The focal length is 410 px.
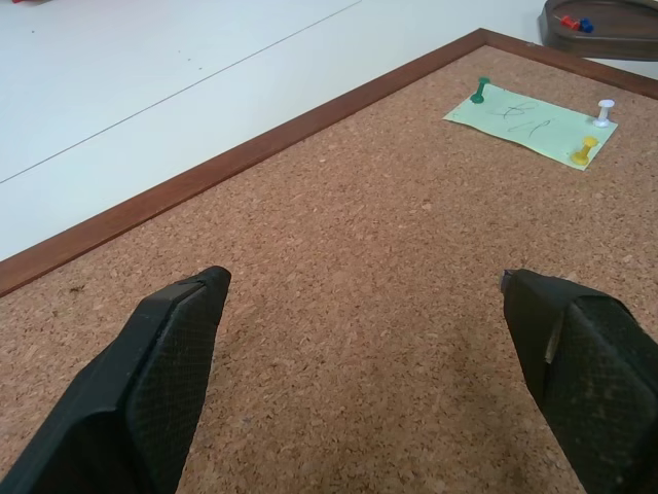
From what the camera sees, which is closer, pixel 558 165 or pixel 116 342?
pixel 116 342

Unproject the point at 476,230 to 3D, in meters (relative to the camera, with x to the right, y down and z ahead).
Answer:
(0.059, -0.008, 0.161)

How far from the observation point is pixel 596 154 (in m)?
0.190

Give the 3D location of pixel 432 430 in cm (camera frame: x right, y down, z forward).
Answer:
(2.9, 5.0, 11.2)

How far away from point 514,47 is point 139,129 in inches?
9.86

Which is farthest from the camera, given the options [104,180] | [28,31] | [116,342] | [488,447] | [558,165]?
[28,31]

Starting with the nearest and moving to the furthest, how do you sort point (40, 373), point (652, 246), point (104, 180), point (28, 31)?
1. point (40, 373)
2. point (652, 246)
3. point (104, 180)
4. point (28, 31)

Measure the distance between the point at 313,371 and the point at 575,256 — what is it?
0.349ft

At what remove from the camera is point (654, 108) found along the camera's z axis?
214mm

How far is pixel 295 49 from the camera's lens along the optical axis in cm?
31.1

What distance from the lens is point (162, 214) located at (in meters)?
0.178

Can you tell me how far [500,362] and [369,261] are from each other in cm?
5.7

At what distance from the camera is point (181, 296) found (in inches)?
3.13

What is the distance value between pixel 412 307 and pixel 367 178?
0.236 feet

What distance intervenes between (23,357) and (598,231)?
21.6cm

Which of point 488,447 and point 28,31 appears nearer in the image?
point 488,447

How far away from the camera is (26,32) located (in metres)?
0.372

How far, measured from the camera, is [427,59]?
0.264 metres

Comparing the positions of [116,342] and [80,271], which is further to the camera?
[80,271]

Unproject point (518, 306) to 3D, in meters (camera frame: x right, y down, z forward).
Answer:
(0.044, 0.013, 0.093)

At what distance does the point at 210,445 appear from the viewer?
112 mm

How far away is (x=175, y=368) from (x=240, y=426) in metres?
0.054

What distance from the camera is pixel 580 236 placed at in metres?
0.156
